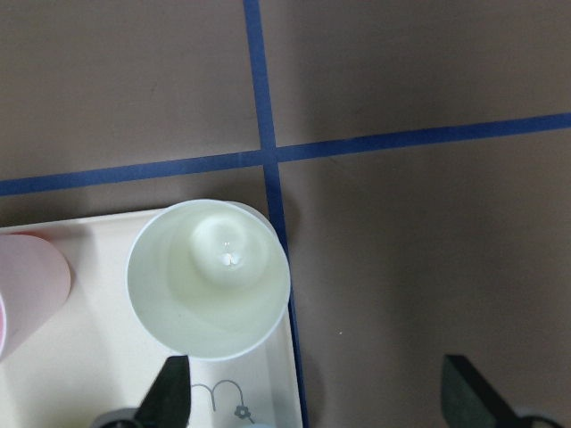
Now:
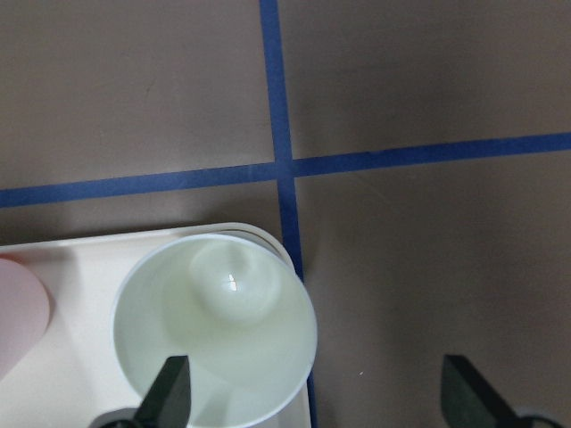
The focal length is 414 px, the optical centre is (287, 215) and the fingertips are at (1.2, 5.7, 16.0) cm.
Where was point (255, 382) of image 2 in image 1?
[243, 328]
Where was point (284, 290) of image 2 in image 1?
[268, 257]
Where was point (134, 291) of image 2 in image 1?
[142, 252]
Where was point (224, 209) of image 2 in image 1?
[218, 191]
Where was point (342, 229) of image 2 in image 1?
[320, 207]
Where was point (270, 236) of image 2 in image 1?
[258, 213]
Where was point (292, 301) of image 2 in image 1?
[276, 266]
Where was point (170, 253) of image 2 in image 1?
[172, 223]
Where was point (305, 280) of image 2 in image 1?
[289, 251]
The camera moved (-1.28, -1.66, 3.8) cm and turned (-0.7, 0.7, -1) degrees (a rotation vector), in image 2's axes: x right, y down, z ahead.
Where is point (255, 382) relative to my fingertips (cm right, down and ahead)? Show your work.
In image 1: (243, 328)
Lens distortion: small
Without the rotation = (243, 328) rotated by (0.7, -0.7, 1) degrees = (236, 322)
Disparity in y = 322 − 382 = -60 px
Pixels from centre = 322 − 215 = 107 px
Depth = (focal length × move down − pixels from centre × move ahead) ÷ disparity = (414 × (-1.66) − 107 × 3.8) ÷ (-60) = (-687.24 − 406.6) ÷ (-60) = -1093.84 ÷ (-60) = 18.2 cm
Right of the camera = (x − centre x) × depth ÷ focal length = (255 − 287) × 18.2 ÷ 414 = -1.4 cm
Down from the camera = (y − centre y) × depth ÷ focal length = (382 − 215) × 18.2 ÷ 414 = 7.3 cm
Offset = (right, down, depth) − fingertips = (-1.4, 7.3, 18.2) − (1.2, 5.7, 16.0) = (-2.6, 1.6, 2.2) cm
Would closing now pinch that exact spot? no
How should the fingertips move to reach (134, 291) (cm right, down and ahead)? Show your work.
In image 1: (142, 252)
Lens distortion: small
Without the rotation = (142, 252) rotated by (0.7, -0.7, 1) degrees = (136, 244)
Disparity in y = 244 − 291 = -47 px
Pixels from centre = 244 − 215 = 29 px
Depth = (focal length × move down − pixels from centre × move ahead) ÷ disparity = (414 × (-1.66) − 29 × 3.8) ÷ (-47) = (-687.24 − 110.2) ÷ (-47) = -797.44 ÷ (-47) = 17.0 cm
Right of the camera = (x − centre x) × depth ÷ focal length = (134 − 287) × 17.0 ÷ 414 = -6.3 cm
Down from the camera = (y − centre y) × depth ÷ focal length = (291 − 215) × 17.0 ÷ 414 = 3.1 cm
Offset = (right, down, depth) − fingertips = (-6.3, 3.1, 17.0) − (1.2, 5.7, 16.0) = (-7.5, -2.6, 1.0) cm
Would closing now pinch that exact spot? no
